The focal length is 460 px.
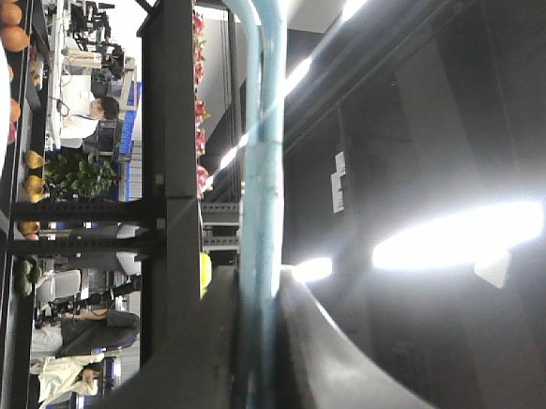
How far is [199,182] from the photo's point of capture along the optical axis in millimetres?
1363

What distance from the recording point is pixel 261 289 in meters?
0.10

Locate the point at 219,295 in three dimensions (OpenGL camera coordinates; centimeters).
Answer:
(-1.1, -1.9, -9.8)

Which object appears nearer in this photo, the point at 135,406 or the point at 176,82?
the point at 135,406

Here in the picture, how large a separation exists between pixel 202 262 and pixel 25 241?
678 millimetres

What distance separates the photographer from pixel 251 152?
10.6cm

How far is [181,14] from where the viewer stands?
1638 mm

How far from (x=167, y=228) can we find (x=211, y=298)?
1.37 m

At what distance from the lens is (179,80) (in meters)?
1.57

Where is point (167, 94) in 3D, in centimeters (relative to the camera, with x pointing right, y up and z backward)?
(-35.7, 37.3, -154.3)

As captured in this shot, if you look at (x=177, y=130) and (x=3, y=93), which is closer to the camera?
(x=3, y=93)

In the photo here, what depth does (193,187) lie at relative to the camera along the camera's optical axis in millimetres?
1476

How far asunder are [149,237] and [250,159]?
1.67m

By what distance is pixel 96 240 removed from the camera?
1.72 meters

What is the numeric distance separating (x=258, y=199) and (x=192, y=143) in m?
1.45

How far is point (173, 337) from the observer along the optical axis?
8.2 centimetres

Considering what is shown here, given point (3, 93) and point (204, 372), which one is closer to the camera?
point (204, 372)
